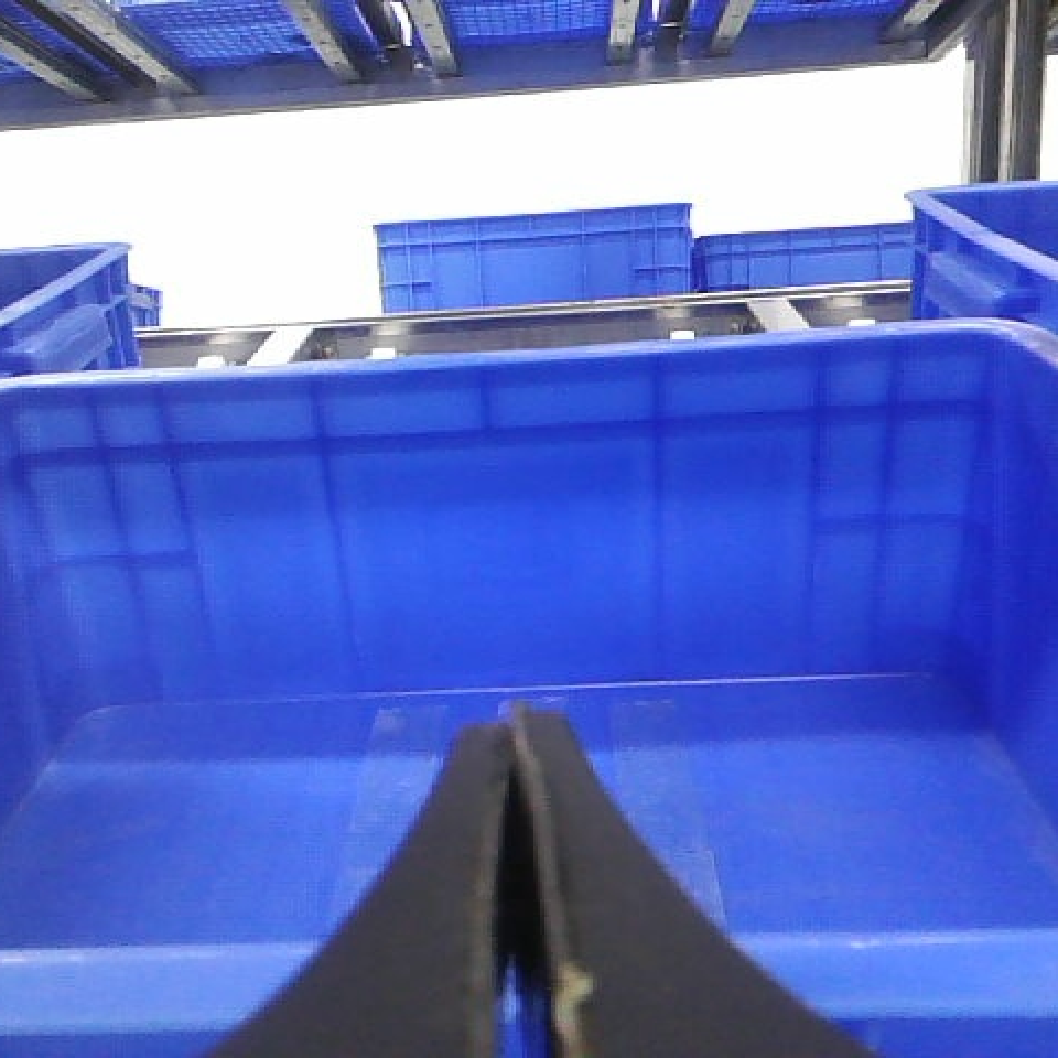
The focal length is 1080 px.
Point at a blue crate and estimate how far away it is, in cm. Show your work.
Location: (627, 252)
Opposite edges: (380, 268), (690, 247)
Span in the image = √((690 − 380)² + (268 − 247)²) = 311 px
True span ≈ 38.3 cm
Depth = focal length × true span ÷ span in the image = 1080 × 38.3 ÷ 311 = 133.0 cm
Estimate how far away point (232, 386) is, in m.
0.429
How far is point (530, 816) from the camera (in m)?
0.093
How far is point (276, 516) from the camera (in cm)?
45.0
